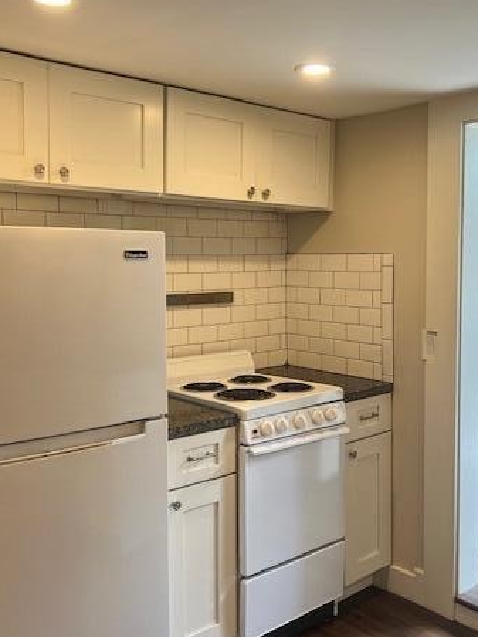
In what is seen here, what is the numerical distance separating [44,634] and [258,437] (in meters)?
0.92

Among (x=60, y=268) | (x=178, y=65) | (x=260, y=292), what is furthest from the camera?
(x=260, y=292)

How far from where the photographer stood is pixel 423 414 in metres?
2.73

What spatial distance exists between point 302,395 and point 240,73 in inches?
47.6

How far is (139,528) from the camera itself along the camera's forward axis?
6.50ft

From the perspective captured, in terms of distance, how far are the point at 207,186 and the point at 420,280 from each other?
3.19 feet

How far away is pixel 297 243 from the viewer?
3284 millimetres

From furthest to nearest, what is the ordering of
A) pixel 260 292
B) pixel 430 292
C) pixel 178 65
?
pixel 260 292, pixel 430 292, pixel 178 65

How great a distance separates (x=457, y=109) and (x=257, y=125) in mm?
813

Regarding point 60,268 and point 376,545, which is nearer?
point 60,268

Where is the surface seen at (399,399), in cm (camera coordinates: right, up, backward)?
(71, -36, -283)

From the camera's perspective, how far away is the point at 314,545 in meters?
2.56

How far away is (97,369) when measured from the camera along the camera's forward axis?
6.14 feet

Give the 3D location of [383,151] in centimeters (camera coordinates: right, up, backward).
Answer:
(64, 74, -285)

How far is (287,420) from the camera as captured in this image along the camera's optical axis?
2422mm

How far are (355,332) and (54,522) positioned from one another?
1671 millimetres

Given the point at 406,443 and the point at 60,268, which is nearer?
the point at 60,268

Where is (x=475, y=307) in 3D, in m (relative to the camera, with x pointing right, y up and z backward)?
(0.98, 0.05, -2.65)

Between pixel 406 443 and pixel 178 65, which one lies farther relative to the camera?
pixel 406 443

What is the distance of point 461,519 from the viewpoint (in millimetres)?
2654

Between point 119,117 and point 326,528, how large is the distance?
177 cm

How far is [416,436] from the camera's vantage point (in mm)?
2772

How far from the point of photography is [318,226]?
3.16 metres
